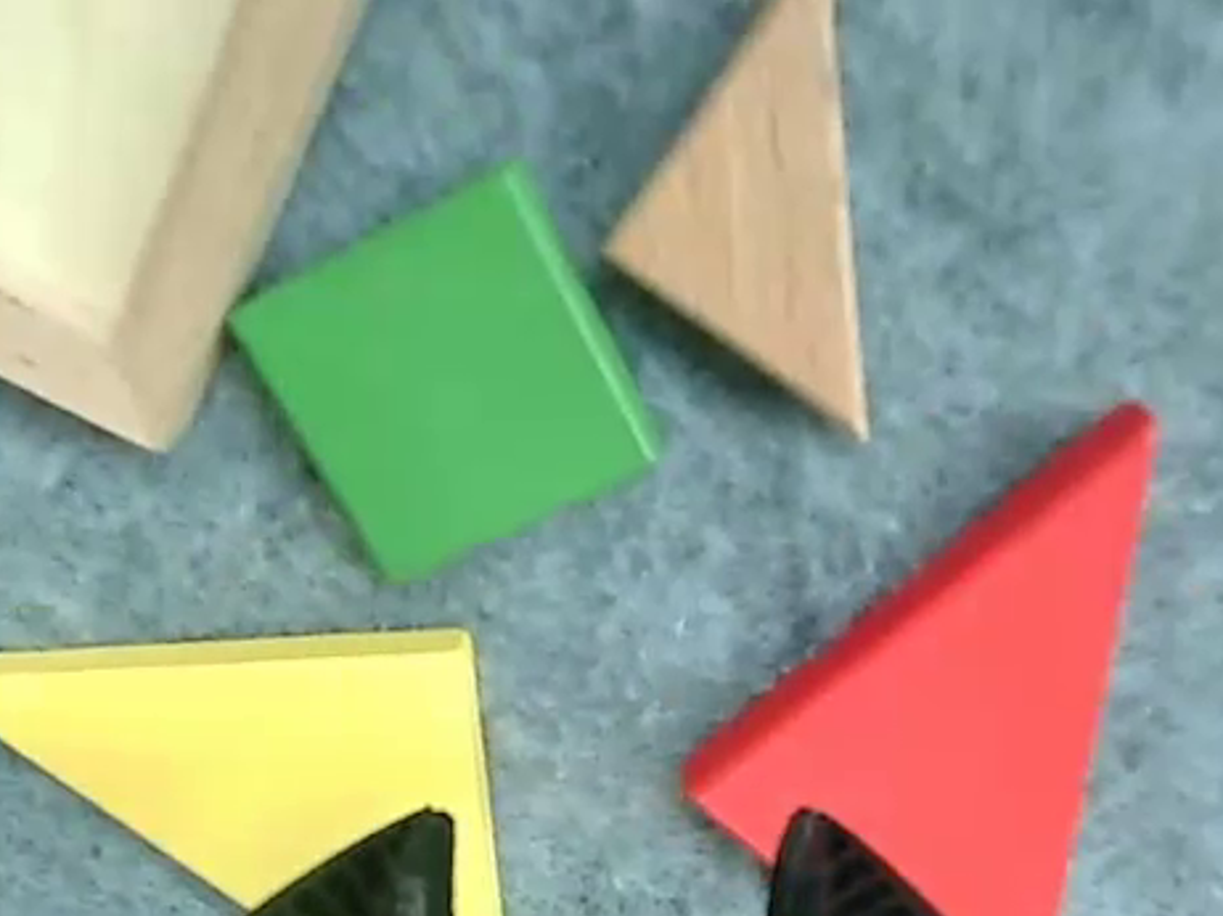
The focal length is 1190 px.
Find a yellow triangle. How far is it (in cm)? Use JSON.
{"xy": [281, 742], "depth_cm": 14.9}
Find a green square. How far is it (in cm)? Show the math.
Pixel: (446, 366)
Edges: (370, 237), (524, 527)
Apparent span = sqrt((524 - 370)^2 + (527 - 237)^2) = 328 px
Physical span ≈ 3.5 cm
Distance from the camera = focal length * physical span / apparent span = 1190 * 3.5 / 328 = 12.7 cm
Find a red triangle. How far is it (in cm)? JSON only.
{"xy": [956, 705], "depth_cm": 14.4}
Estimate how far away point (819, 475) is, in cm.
13.8
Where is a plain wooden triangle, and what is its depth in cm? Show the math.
Pixel: (771, 210)
Edges: (616, 229), (848, 210)
Apparent span = sqrt((848 - 616)^2 + (229 - 210)^2) = 233 px
Physical span ≈ 2.3 cm
Distance from the camera = focal length * physical span / apparent span = 1190 * 2.3 / 233 = 11.7 cm
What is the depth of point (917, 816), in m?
0.152
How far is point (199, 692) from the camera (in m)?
0.146
